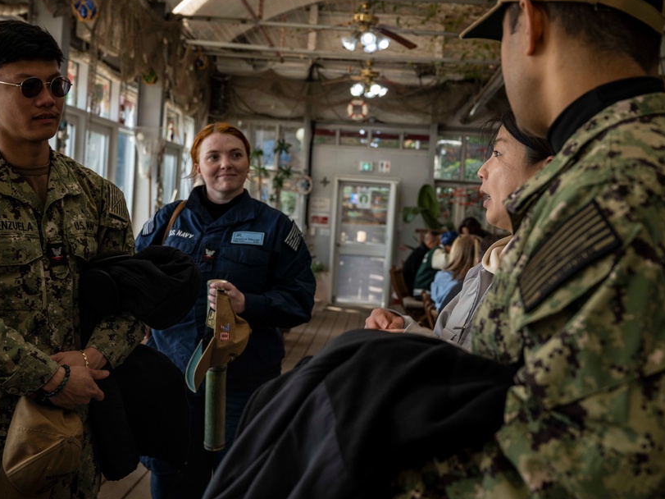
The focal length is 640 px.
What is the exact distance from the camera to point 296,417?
0.92 meters

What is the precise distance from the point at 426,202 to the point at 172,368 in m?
10.1

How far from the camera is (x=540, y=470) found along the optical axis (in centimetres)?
71

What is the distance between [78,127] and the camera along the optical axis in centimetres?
688

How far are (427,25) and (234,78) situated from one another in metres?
3.90

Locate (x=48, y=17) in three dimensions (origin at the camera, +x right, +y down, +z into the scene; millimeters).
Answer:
(-2508, -2048, 5677)

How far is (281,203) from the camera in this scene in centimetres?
1288

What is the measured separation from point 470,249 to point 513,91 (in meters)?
4.51

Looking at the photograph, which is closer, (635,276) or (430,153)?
(635,276)

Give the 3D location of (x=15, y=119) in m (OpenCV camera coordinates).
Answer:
(-0.83, -0.34, 1.69)

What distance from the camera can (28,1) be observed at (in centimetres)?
542

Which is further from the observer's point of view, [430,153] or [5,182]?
[430,153]

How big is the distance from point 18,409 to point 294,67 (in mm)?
11004

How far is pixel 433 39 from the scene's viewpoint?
10.2 metres

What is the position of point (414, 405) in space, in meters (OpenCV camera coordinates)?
(0.11, 0.20, 0.85)

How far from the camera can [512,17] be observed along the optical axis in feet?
3.14

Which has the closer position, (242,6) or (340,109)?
(242,6)

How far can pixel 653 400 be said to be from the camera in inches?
26.9

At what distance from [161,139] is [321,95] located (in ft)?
14.9

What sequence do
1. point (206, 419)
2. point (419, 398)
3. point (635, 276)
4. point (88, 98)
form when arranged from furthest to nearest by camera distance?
point (88, 98) > point (206, 419) > point (419, 398) > point (635, 276)

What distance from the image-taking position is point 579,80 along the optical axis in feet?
2.97

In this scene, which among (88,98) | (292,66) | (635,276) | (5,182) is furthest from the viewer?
(292,66)

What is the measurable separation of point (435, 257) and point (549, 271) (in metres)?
5.79
